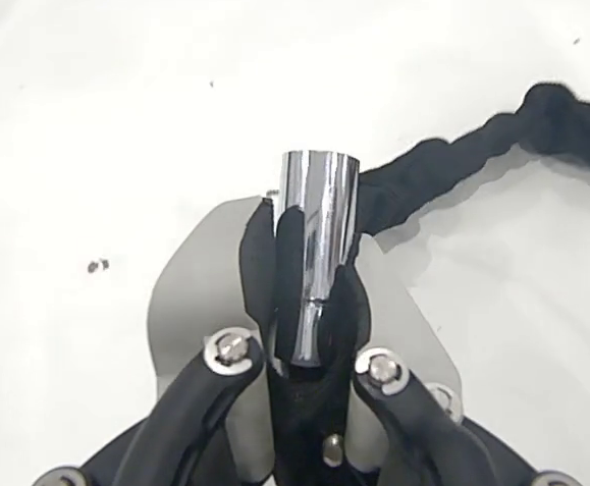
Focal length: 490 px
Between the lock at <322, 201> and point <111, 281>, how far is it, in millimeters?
roughly 116 mm
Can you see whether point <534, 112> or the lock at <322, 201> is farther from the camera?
point <534, 112>
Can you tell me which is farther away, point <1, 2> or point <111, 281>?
point <1, 2>
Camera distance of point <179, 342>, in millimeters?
roughly 100 mm
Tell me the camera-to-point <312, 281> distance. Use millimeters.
roughly 113 mm
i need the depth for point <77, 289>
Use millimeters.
roughly 199 mm
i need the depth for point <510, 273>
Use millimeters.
roughly 170 mm
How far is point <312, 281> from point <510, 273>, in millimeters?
roughly 92 mm
